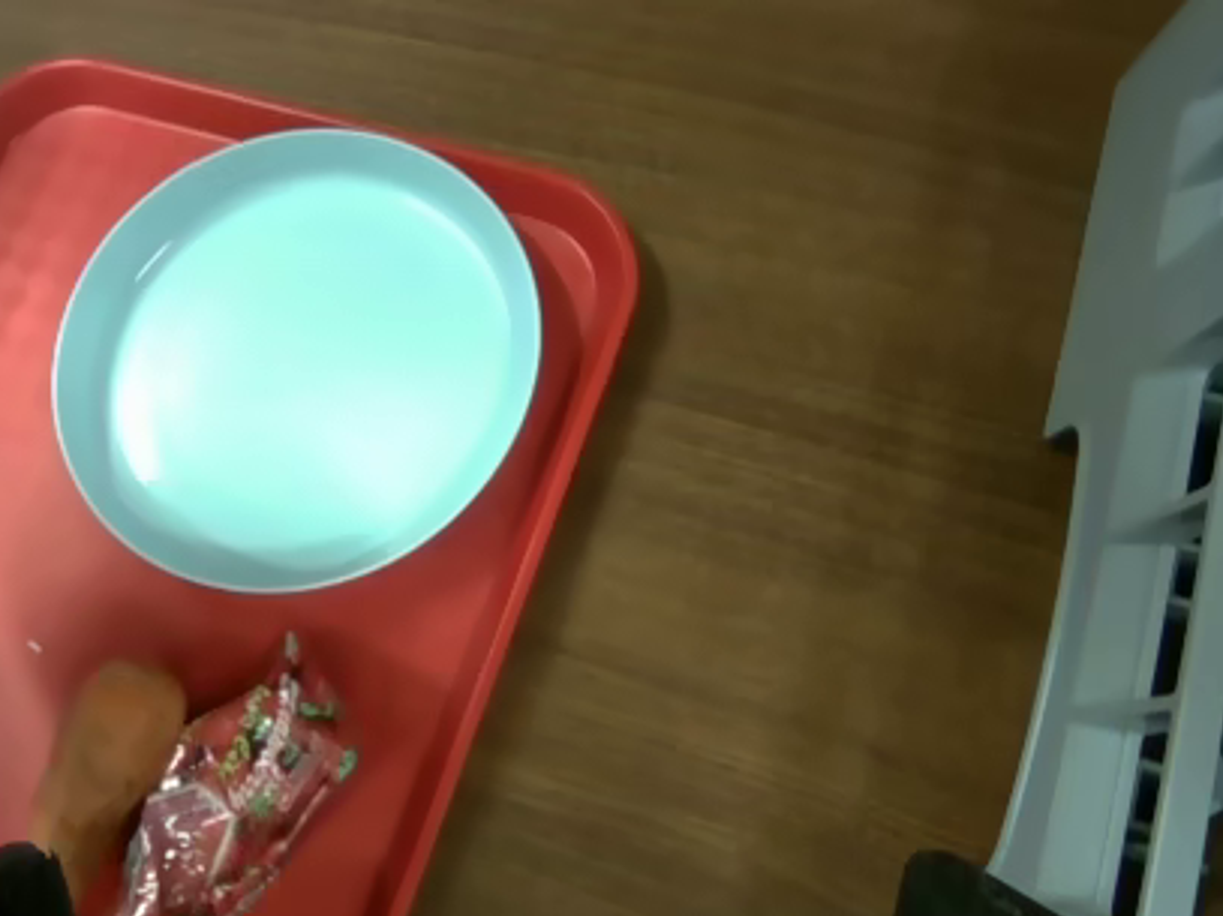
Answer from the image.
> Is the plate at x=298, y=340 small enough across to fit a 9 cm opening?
no
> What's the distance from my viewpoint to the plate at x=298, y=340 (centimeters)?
around 37.8 cm
